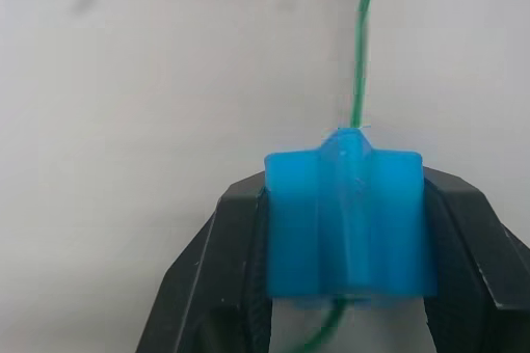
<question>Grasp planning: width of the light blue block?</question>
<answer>~1.2 in</answer>
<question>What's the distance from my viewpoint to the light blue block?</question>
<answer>~2.9 in</answer>
